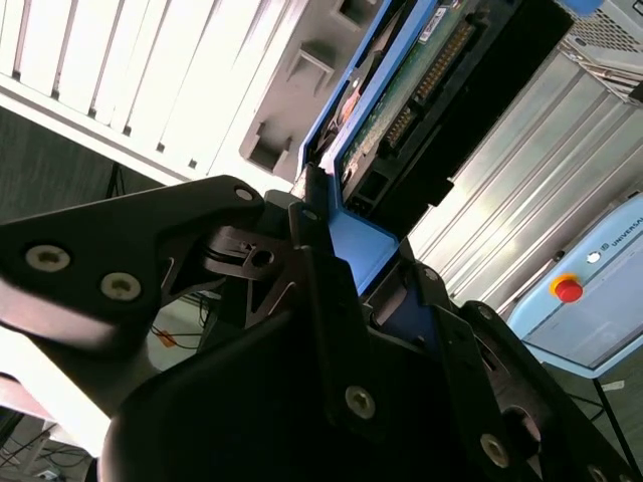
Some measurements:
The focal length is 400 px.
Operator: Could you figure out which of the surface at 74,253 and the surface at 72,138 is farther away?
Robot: the surface at 72,138
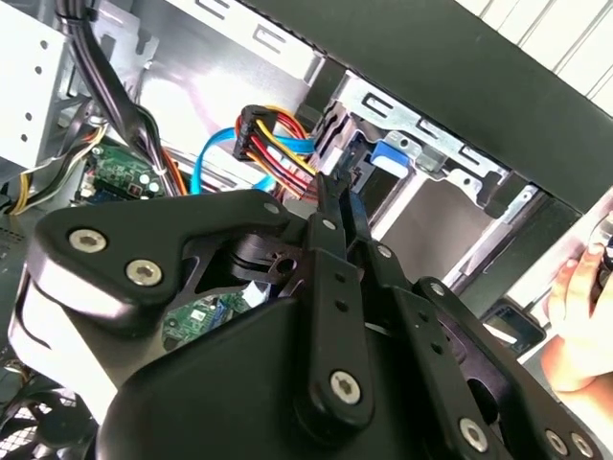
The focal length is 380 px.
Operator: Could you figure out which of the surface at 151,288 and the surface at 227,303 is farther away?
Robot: the surface at 227,303
